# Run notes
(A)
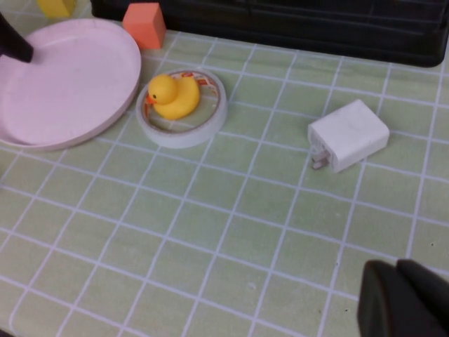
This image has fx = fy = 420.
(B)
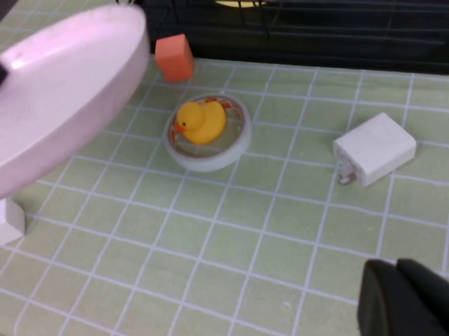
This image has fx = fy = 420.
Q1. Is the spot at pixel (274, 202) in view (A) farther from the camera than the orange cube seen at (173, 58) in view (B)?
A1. no

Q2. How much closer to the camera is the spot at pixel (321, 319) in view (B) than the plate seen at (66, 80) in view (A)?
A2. 14.9 cm

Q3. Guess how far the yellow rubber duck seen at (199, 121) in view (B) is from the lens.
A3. 41.4 cm

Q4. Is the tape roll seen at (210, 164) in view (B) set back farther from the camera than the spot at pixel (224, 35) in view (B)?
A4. no

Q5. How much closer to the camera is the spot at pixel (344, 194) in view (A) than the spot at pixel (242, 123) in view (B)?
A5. 5.9 cm

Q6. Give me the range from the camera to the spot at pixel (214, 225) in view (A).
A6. 36.8 cm

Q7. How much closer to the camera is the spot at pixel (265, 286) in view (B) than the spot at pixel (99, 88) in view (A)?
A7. 11.1 cm

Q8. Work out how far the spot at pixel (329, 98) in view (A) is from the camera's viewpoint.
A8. 41.7 cm

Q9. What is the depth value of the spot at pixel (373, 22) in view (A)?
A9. 41.1 cm

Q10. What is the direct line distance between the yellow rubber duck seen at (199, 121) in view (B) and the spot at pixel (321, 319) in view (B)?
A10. 21.0 cm

